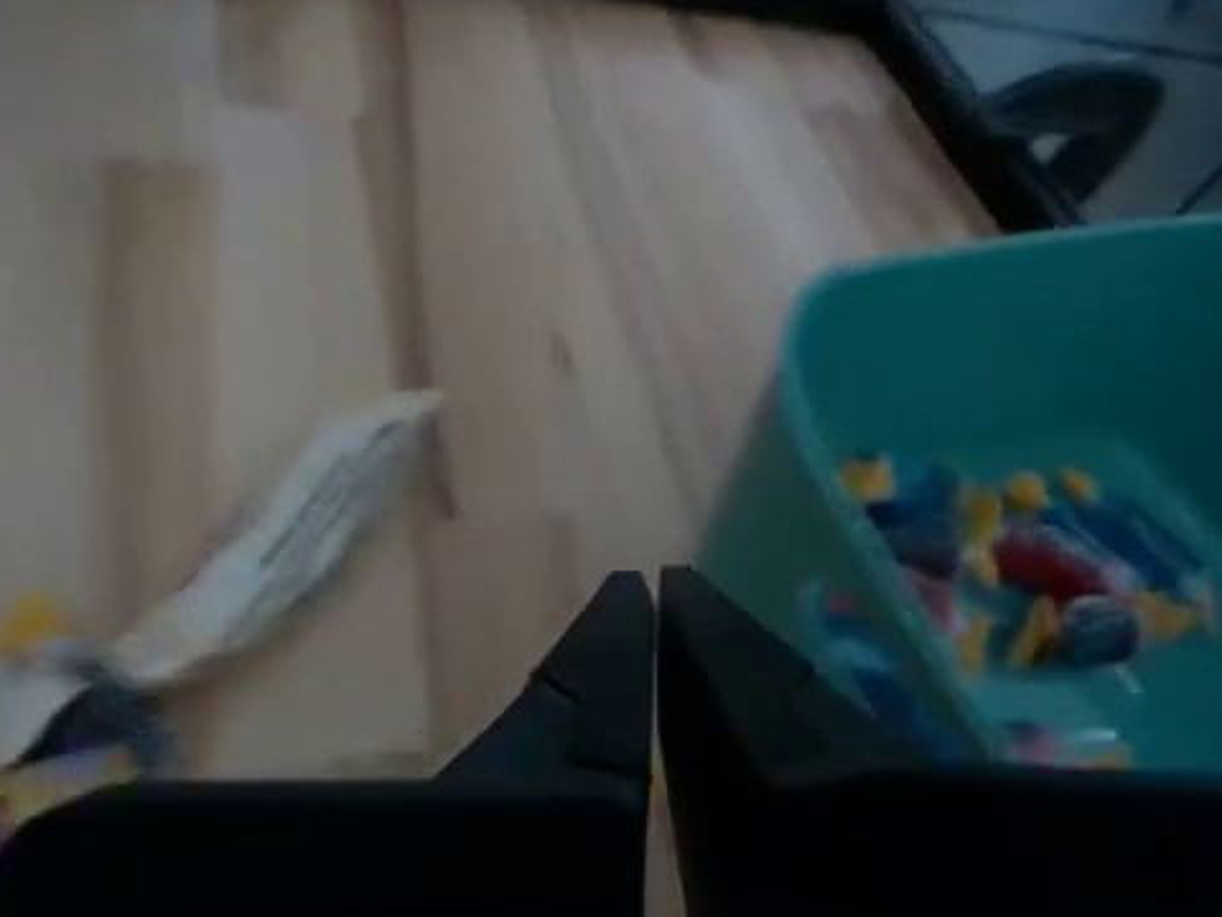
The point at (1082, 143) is 1.8 cm above the table.
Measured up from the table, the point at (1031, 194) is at 1.7 cm.
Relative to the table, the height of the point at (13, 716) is 1.7 cm.
